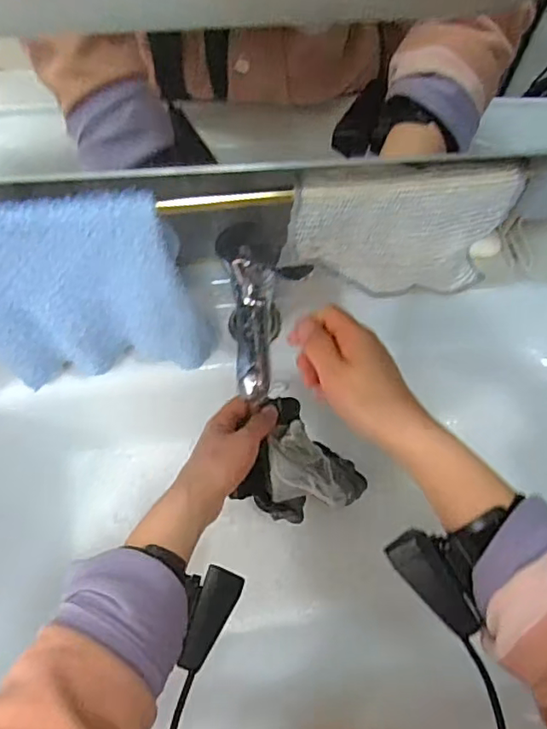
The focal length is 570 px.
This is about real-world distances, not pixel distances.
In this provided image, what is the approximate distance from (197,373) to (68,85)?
383 millimetres

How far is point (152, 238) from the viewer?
13.29 inches

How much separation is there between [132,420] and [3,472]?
16.0cm

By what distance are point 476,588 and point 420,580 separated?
0.037 metres

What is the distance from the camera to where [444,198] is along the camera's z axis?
336 millimetres

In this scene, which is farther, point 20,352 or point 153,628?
point 20,352

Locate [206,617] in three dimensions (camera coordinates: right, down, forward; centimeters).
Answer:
(-4.8, 18.1, 40.6)

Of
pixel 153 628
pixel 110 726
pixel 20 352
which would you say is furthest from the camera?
pixel 20 352

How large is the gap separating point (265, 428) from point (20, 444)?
0.300 metres

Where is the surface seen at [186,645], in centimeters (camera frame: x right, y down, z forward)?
(-6.0, 19.4, 39.3)

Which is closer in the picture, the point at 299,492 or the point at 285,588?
the point at 299,492

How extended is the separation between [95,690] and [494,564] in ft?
0.798

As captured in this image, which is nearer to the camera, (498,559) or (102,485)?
(498,559)

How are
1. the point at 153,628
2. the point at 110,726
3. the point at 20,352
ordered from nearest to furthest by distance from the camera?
the point at 110,726 < the point at 153,628 < the point at 20,352

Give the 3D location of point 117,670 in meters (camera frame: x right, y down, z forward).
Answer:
(-0.092, 0.179, 0.333)

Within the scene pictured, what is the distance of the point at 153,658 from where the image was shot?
0.361m

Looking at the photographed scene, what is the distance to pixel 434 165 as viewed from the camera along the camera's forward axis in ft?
1.040

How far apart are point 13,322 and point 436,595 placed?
365mm

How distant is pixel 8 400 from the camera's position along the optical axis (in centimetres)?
61.9

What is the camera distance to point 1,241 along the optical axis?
1.086 feet

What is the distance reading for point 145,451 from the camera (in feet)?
2.351

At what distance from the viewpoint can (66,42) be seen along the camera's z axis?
44.1 cm

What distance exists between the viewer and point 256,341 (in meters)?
0.492
